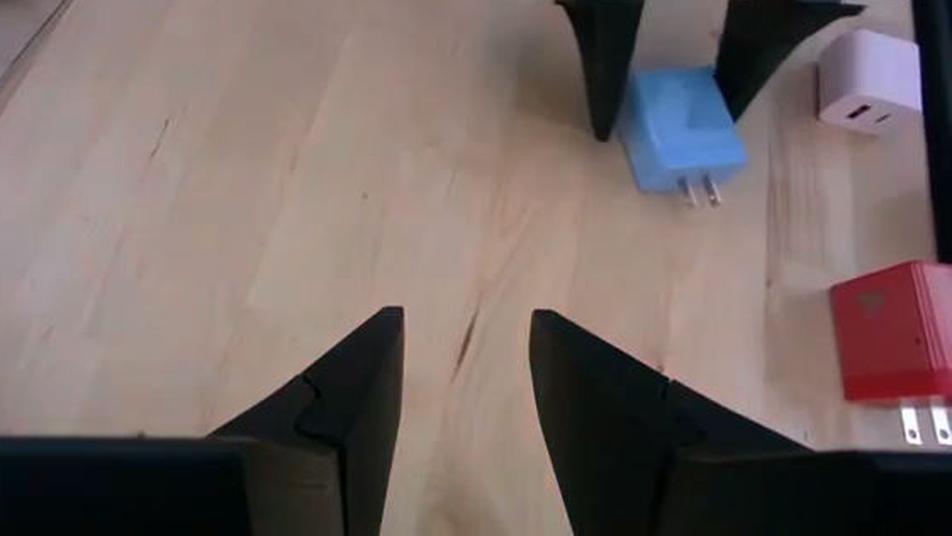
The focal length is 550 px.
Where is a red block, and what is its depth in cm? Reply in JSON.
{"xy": [893, 304], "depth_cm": 23.2}
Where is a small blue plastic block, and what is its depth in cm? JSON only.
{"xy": [677, 131], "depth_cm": 26.0}
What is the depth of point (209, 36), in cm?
28.4
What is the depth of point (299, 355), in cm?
23.3
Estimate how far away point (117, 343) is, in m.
0.23
